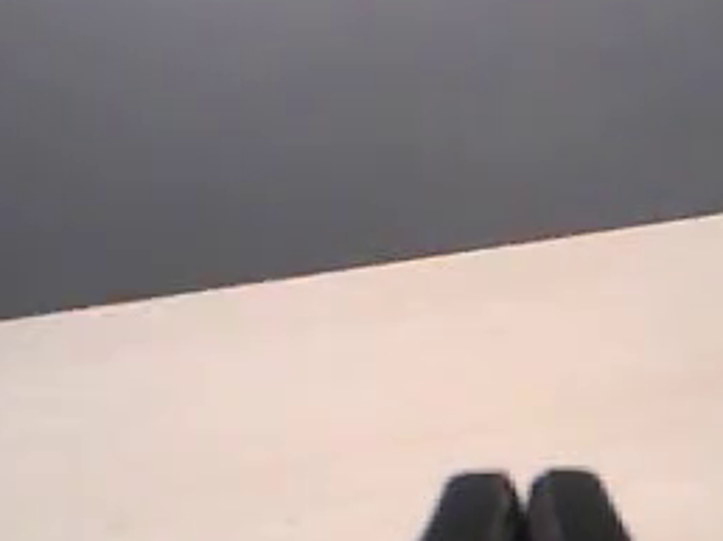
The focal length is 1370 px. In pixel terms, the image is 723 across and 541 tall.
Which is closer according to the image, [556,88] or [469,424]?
[469,424]

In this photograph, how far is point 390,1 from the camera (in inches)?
39.29

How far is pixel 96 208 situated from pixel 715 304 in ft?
1.786

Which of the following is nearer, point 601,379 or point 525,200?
point 601,379

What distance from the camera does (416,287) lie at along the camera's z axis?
2.284ft

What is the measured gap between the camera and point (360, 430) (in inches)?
22.63

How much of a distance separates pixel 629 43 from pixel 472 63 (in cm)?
12.1

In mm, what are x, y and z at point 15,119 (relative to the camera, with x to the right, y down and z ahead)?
(-245, -109, 1015)

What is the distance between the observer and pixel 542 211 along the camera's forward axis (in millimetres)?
1078

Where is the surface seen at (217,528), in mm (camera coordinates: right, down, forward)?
(-52, 95, 524)

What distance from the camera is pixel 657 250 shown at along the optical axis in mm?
707

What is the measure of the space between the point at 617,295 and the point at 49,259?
0.534 metres

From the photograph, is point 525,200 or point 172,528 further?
point 525,200

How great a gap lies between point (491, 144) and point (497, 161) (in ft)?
0.048

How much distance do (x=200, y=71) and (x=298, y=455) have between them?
0.505 m

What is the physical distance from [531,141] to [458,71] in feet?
0.267

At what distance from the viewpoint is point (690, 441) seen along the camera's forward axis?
539 mm

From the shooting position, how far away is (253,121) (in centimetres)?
102.8

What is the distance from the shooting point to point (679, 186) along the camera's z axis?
3.541ft

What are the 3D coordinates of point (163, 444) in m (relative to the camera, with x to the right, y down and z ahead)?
(-0.080, 0.071, 0.584)

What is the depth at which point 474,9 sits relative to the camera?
39.59 inches
